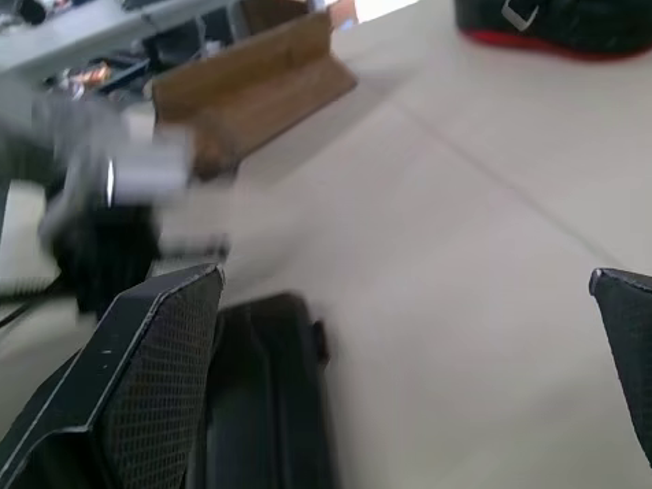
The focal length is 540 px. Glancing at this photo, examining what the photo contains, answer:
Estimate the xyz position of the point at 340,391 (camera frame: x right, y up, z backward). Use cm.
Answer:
(0.8, -7.8, -28.7)

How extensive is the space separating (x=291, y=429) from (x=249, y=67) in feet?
1.29

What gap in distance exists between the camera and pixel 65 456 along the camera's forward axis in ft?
0.19

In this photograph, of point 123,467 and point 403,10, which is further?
point 403,10

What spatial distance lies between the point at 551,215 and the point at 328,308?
0.16 metres

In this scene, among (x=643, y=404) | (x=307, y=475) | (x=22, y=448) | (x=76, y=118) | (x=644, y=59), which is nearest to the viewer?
(x=22, y=448)

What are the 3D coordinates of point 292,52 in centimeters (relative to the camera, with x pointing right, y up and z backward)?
(-3.6, 20.4, -57.9)

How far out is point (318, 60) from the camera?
60.5 cm

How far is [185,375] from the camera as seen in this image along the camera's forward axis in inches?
3.20

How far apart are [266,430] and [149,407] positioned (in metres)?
0.21

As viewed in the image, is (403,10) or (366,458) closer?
(366,458)

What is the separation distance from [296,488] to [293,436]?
0.03 meters

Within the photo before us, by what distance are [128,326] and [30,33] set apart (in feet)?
4.06

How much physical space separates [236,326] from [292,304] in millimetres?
36

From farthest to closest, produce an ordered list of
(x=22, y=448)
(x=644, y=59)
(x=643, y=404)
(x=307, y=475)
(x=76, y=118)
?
(x=644, y=59)
(x=76, y=118)
(x=307, y=475)
(x=643, y=404)
(x=22, y=448)

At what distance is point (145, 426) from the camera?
0.220ft

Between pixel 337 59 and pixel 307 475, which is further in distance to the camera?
pixel 337 59

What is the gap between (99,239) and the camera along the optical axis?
0.30 metres

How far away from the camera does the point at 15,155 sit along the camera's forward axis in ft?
1.02

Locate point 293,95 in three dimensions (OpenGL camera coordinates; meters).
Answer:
(-0.034, 0.157, -0.572)

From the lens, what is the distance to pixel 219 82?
1.728 ft

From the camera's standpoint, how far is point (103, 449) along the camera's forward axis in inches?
2.30

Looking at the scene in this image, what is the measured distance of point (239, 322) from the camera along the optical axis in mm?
327
